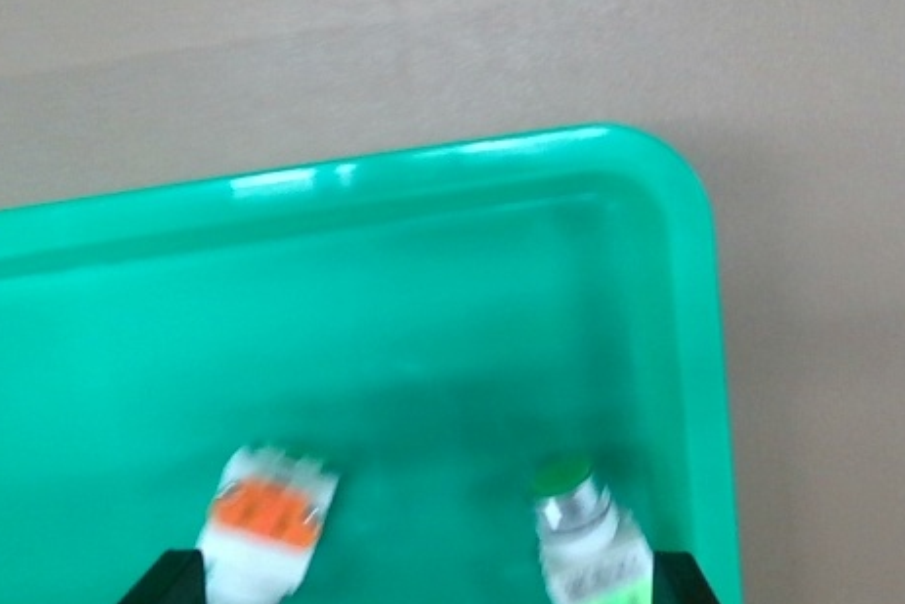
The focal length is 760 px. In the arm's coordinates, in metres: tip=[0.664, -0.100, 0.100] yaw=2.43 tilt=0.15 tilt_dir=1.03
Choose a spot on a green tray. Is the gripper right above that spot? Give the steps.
Green tray: pixel (436, 317)
Where the gripper would land: (442, 382)
Offset right in the image ≈ -0.001 m
Offset up in the image ≈ 0.024 m
Image right, in the arm's axes = (cos(yaw), sin(yaw)) = (cos(2.43), sin(2.43)) = (-0.757, 0.653)
Image up, in the arm's axes = (-sin(yaw), cos(yaw)) = (-0.653, -0.757)
Move = offset right × image right + offset up × image up = -0.001 × (-0.757, 0.653) + 0.024 × (-0.653, -0.757) = (-0.015, -0.019) m
Target = tip + move = (0.664, -0.100) + (-0.015, -0.019) = (0.649, -0.119) m
Distance to move = √((-0.015)² + (-0.019)²) = 0.024 m
Lined up (within 0.02 m)? 0.024 ≥ 0.02, so no
